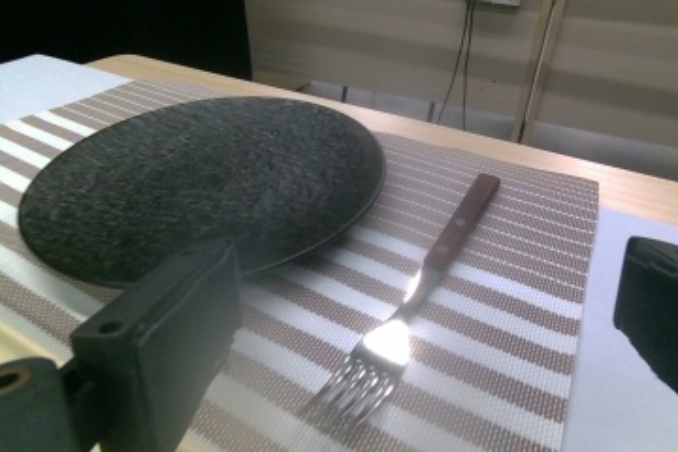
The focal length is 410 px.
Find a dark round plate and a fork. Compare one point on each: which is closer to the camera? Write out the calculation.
Dark round plate: at (255, 170), depth ≈ 28.0 cm
Fork: at (362, 383), depth ≈ 17.0 cm
Depths: 17.0 < 28.0
Answer: fork
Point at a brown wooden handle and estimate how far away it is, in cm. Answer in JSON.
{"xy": [445, 249], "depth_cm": 22.4}
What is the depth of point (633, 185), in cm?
32.8
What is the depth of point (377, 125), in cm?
39.2
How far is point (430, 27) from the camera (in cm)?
128.8
